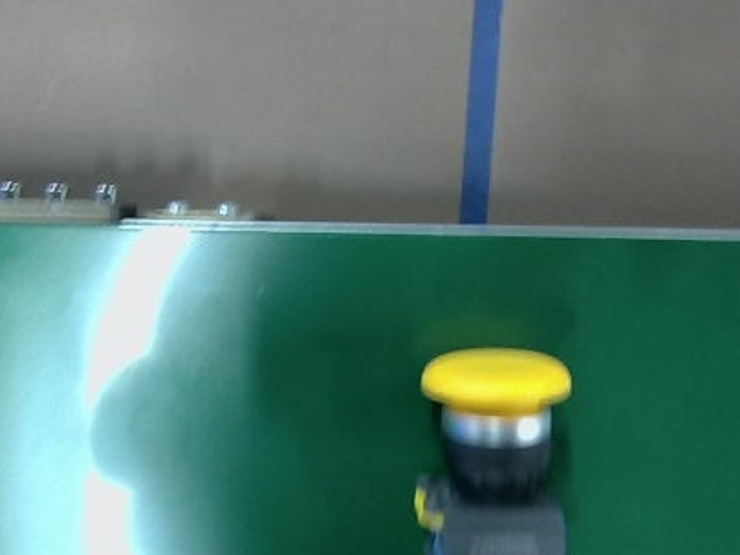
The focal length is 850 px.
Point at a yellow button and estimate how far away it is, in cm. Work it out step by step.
Location: (471, 380)
Edge pixels: (422, 381), (570, 381)
Size in pixels = 570 - 422 = 148 px
Actual size: about 4.2 cm
Depth = focal length * actual size / size in pixels = 850 * 4.2 / 148 = 24.1 cm
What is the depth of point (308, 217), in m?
0.310
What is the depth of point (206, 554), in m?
0.262
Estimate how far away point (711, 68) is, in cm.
29.6
